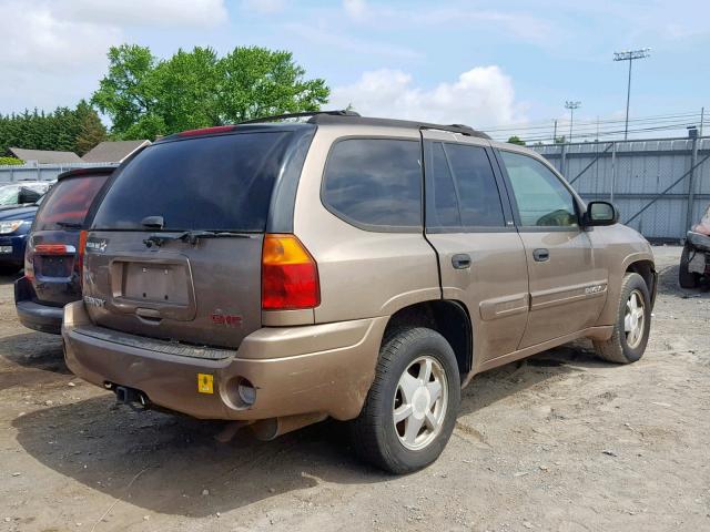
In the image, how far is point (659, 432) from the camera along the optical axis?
4.15 m

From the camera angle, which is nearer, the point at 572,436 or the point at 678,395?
the point at 572,436

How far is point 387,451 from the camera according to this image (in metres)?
3.40

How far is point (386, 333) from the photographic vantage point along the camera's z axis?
351 cm

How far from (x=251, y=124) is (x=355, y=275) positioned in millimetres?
1076

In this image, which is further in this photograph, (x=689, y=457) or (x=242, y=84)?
(x=242, y=84)

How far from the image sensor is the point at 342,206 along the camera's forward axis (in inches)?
129

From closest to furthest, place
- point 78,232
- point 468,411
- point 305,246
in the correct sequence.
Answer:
1. point 305,246
2. point 468,411
3. point 78,232

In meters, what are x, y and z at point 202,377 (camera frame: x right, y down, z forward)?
(-0.69, 0.50, 3.02)

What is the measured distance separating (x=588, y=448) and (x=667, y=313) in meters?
5.01

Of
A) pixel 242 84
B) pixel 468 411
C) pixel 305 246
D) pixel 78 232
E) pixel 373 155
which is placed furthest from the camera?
pixel 242 84

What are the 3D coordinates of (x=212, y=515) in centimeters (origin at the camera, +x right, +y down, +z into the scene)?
(-67, 117, 312)

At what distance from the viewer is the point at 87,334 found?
12.0ft

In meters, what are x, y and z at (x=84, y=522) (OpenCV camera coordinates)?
(-1.25, 1.19, 3.07)

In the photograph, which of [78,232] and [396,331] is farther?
[78,232]

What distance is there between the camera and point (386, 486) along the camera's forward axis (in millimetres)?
3434

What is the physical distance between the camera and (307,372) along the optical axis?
2988mm

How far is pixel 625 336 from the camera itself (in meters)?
5.65

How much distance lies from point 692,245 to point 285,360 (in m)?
8.54

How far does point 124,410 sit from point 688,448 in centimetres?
363

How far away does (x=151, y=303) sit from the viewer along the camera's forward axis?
3381 mm

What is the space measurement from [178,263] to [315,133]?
93 centimetres

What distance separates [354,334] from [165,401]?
97cm
